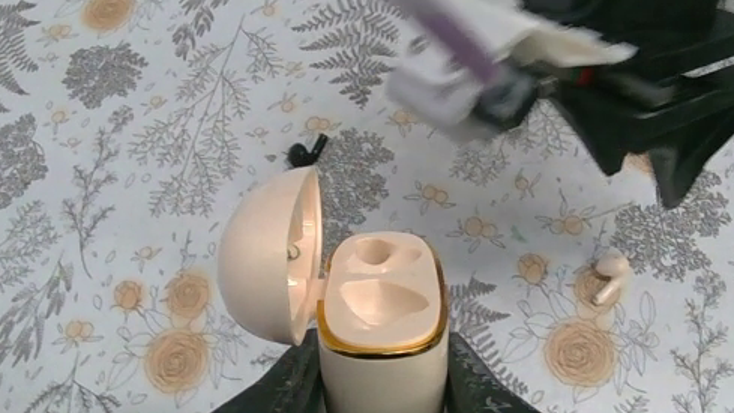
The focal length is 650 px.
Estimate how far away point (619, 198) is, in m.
0.402
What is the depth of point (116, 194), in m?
0.433
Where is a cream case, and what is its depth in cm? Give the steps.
Pixel: (374, 304)
Endpoints: (252, 189), (442, 412)
Size in pixels = sqrt((442 - 252)**2 + (412 - 189)**2) = 293 px
True size ~ 5.1 cm
Depth = focal length * true size / size in pixels = 650 * 5.1 / 293 = 11.3 cm
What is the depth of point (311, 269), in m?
0.119
